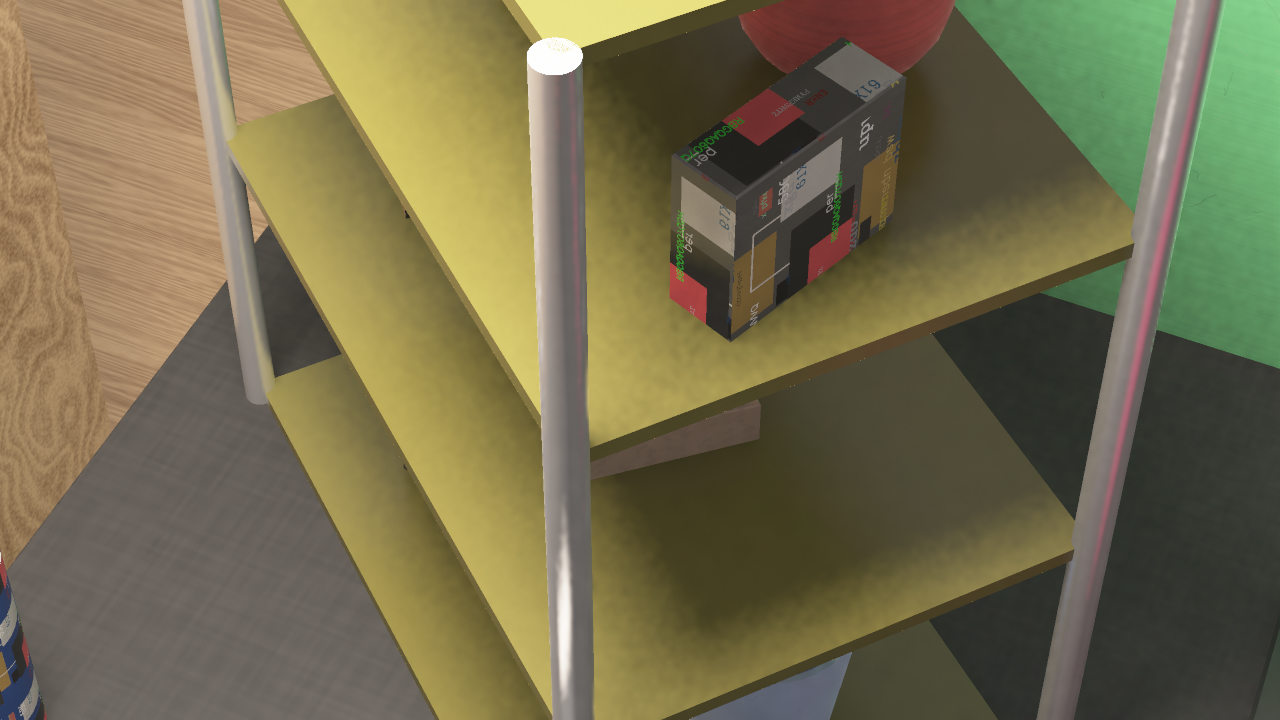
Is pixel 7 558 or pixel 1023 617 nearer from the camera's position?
pixel 1023 617

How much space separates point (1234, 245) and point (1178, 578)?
0.174m

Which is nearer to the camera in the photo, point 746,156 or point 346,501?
point 746,156

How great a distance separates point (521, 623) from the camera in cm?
108.4

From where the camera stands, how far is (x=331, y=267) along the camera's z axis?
1213 mm

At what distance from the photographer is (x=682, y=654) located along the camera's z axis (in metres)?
1.074

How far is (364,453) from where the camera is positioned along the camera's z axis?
137.3 centimetres

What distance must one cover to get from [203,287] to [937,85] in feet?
5.575

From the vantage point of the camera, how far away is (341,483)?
1360 millimetres

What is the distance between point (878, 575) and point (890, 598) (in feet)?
0.040

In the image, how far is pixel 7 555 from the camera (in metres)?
1.906

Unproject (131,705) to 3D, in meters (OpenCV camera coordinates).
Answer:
(-0.238, 0.162, 1.281)

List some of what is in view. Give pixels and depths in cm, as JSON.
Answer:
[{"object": "box", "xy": [784, 187], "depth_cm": 91.0}]

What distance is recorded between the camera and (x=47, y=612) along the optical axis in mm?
1317

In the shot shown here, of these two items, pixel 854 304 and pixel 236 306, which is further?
pixel 236 306

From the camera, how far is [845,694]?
4.189 ft

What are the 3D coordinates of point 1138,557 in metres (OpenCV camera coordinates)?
(0.244, 0.097, 1.340)

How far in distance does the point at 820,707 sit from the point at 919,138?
30.1 centimetres
